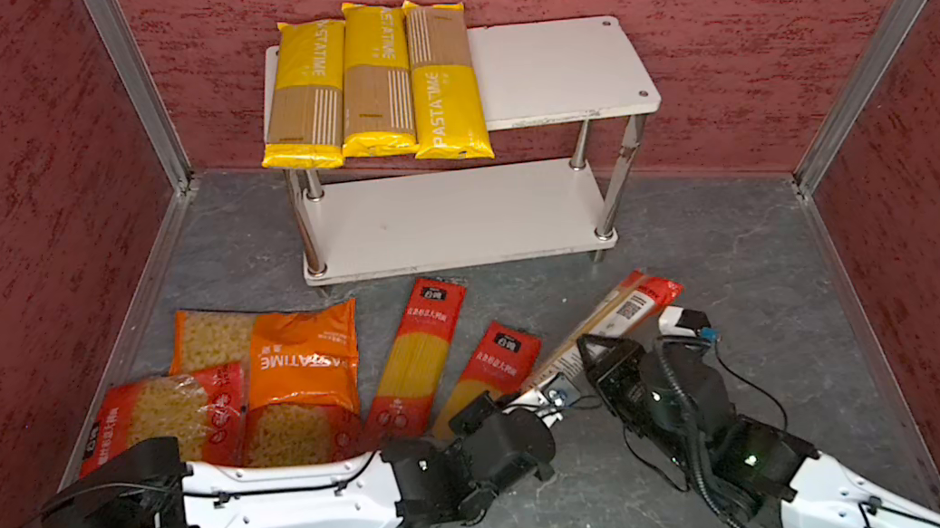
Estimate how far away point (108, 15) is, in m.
0.987
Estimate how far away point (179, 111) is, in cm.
116.5
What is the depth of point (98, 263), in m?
1.012
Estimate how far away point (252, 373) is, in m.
0.917
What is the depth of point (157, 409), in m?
0.887
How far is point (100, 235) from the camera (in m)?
1.007
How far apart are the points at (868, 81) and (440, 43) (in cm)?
73.3
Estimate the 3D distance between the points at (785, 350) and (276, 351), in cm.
75.9
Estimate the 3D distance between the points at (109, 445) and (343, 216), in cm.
47.3
